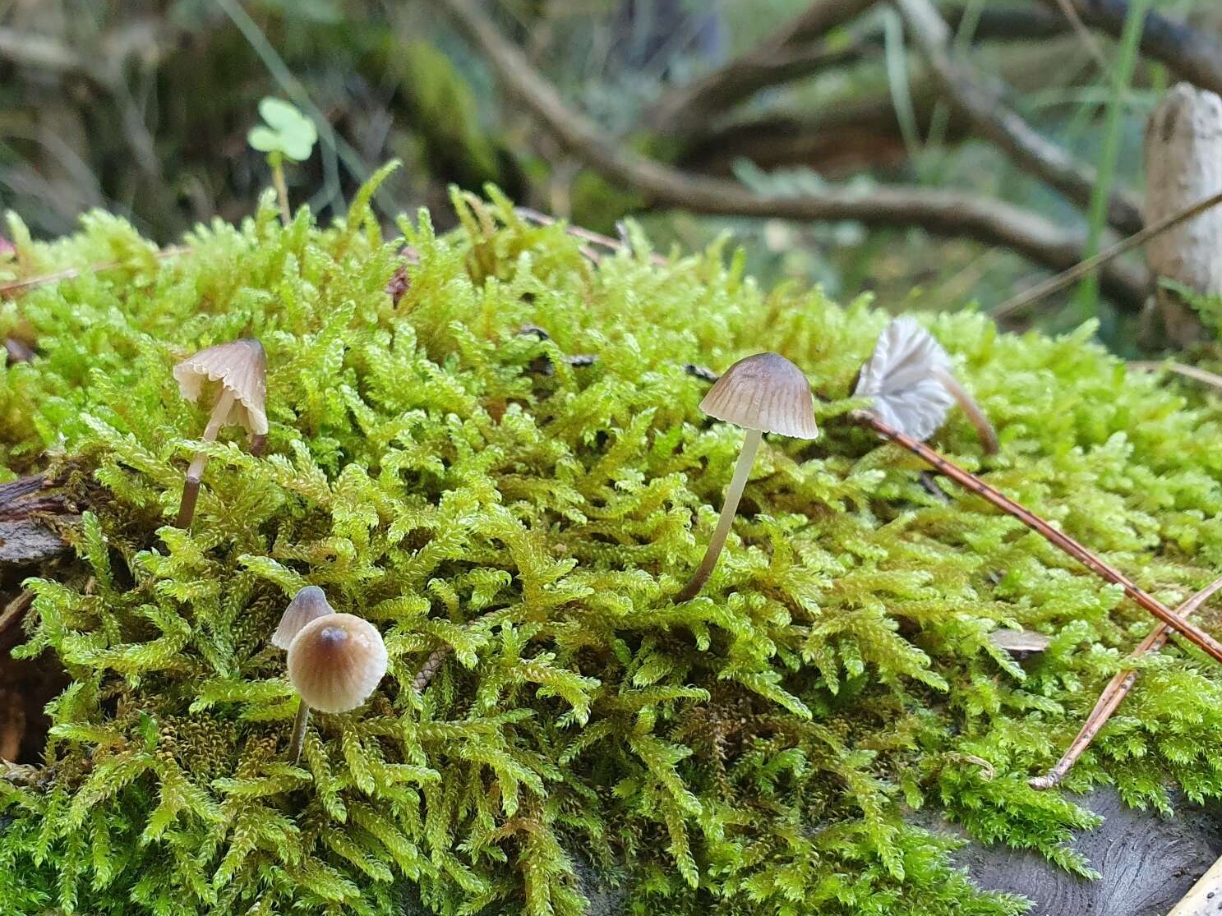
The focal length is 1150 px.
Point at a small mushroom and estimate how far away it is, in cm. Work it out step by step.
Pixel: (758, 416)
Edges: (680, 602), (778, 355)
Apparent size = sqrt((778 - 680)^2 + (602 - 355)^2) = 266 px
Actual size ≈ 3.8 cm
Depth = focal length * actual size / apparent size = 1150 * 3.8 / 266 = 16.4 cm
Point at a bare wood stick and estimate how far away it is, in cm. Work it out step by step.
Pixel: (1179, 188)
Edges: (1186, 84), (1186, 347)
Apparent size = 347 - 84 = 263 px
Actual size ≈ 6.4 cm
Depth = focal length * actual size / apparent size = 1150 * 6.4 / 263 = 28.0 cm
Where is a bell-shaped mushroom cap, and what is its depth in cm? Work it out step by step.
Pixel: (908, 379)
Edges: (896, 316), (918, 439)
Apparent size = sqrt((918 - 896)^2 + (439 - 316)^2) = 125 px
Actual size ≈ 2.3 cm
Depth = focal length * actual size / apparent size = 1150 * 2.3 / 125 = 21.2 cm
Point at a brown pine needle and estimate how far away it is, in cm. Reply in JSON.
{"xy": [1123, 686], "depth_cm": 17.7}
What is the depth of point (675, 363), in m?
0.199
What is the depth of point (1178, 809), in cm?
16.9
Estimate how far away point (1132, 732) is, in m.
0.173
